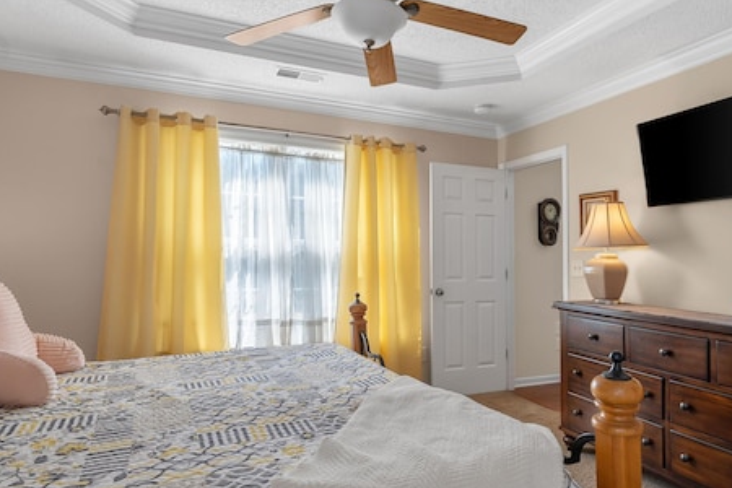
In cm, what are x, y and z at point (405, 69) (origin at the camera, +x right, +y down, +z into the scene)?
(30, -123, 349)

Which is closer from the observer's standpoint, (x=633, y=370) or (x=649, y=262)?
(x=633, y=370)

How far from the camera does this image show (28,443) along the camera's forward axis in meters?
1.46

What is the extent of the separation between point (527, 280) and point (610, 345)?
1995mm

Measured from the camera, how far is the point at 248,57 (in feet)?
10.5

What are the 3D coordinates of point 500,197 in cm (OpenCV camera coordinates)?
(126, -43, 447)

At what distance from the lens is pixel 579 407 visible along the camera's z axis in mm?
2993

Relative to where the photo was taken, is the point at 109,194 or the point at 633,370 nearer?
the point at 633,370

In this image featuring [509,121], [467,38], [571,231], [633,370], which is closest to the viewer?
[633,370]

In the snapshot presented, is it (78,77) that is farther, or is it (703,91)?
(78,77)

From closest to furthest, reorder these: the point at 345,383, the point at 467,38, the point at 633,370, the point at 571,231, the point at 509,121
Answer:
the point at 345,383
the point at 633,370
the point at 467,38
the point at 571,231
the point at 509,121

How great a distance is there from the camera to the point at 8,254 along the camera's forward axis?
327 centimetres

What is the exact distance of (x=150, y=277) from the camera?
3.41 metres

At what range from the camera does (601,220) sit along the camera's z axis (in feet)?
10.1

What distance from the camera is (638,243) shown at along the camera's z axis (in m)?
2.99

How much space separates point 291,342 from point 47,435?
91.2 inches

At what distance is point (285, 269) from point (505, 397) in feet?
7.32

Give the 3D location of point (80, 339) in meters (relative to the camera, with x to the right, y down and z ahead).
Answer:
(-1.84, 0.62, 3.37)

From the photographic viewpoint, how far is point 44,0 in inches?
104

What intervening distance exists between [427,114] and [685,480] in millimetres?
3218

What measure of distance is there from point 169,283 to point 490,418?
2.72 metres

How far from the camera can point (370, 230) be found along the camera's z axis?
402 centimetres

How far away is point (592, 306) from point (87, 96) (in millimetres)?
3530
